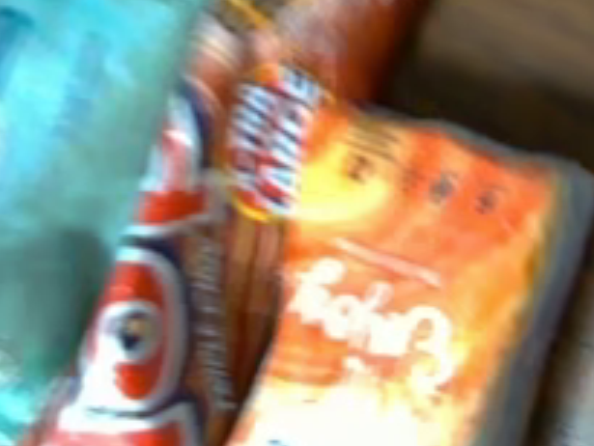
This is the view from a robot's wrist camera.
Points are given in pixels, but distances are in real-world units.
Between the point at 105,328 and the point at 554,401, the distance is 8.5 cm.
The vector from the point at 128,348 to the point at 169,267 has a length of 1.7 cm.
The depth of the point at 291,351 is 16.4 cm.
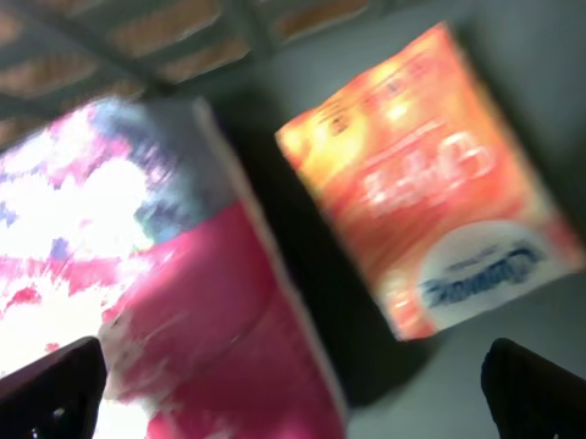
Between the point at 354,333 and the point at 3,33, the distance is 13.4 cm.
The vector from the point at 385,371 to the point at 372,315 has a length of 2.2 cm.
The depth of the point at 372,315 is 14.5 cm.
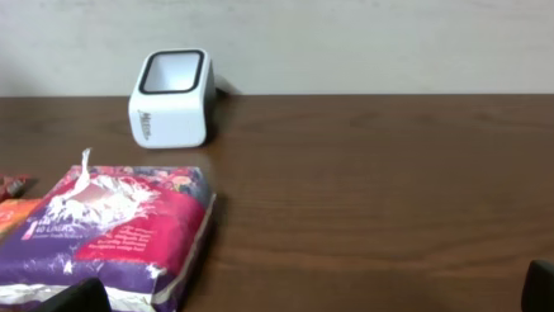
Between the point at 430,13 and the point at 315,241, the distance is 35.5 cm.
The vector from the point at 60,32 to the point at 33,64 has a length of 8.1 cm.
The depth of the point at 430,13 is 52.2 cm.
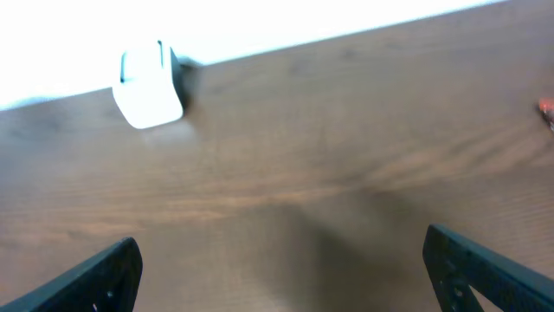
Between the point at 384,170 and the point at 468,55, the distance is 25.9 cm.
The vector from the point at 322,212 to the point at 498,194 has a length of 16.6 cm.
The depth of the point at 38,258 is 31.4 cm.
